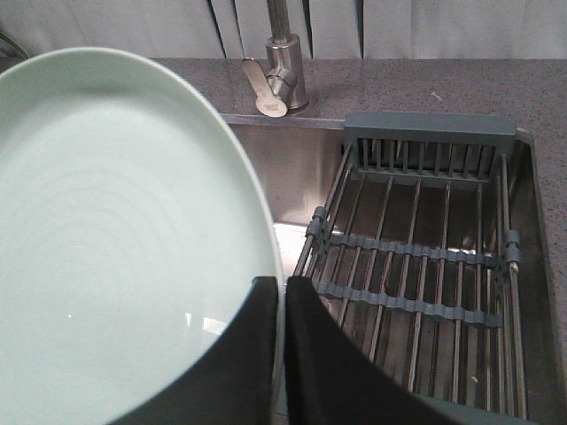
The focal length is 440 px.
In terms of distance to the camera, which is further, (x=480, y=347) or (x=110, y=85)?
(x=480, y=347)

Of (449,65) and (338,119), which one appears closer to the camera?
(338,119)

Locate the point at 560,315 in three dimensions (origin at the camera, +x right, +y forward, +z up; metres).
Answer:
(0.207, 0.328, -0.086)

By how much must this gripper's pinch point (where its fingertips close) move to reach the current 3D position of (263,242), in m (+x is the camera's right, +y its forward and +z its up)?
(-0.006, 0.030, 0.015)

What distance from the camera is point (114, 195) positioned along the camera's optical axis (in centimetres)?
17.4

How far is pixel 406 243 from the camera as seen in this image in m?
0.496

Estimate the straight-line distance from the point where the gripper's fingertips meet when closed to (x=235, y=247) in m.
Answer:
0.042

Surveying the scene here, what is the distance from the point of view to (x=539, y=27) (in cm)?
59.1

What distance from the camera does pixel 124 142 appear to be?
0.177 metres

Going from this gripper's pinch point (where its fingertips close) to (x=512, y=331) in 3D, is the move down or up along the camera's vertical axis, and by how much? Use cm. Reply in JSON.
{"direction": "down", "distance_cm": 7.5}

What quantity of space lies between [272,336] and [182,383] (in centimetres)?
2.3

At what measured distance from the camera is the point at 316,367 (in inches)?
2.94

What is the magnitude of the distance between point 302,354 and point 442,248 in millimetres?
433

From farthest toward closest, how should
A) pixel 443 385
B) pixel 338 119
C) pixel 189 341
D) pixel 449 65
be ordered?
1. pixel 449 65
2. pixel 338 119
3. pixel 443 385
4. pixel 189 341

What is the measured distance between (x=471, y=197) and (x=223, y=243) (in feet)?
1.511

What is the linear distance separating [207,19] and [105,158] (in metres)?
0.633

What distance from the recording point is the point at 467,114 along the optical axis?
1.751ft

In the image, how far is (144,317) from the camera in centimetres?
16.0

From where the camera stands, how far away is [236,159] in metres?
0.153

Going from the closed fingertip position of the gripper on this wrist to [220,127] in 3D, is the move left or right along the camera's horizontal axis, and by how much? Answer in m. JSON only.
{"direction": "left", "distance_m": 0.021}

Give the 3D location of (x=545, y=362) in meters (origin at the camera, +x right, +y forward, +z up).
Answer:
(0.195, 0.327, -0.121)

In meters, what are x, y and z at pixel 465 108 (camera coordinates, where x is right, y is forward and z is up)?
(0.229, 0.550, 0.114)

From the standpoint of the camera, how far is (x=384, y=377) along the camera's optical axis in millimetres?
73

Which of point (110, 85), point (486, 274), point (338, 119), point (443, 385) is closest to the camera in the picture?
point (110, 85)

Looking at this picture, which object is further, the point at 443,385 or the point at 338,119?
the point at 338,119

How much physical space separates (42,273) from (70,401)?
50 mm

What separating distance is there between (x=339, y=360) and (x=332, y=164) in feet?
1.807
